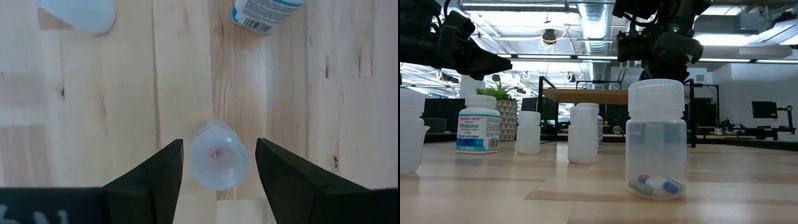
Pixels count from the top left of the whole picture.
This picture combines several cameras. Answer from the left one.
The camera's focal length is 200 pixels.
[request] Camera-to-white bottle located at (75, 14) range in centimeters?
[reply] The camera is 11.8 centimeters from the white bottle located at (75, 14).
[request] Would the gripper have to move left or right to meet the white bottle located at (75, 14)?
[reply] Confirmed: left.
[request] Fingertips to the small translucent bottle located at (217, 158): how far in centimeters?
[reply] About 0.6 centimeters.
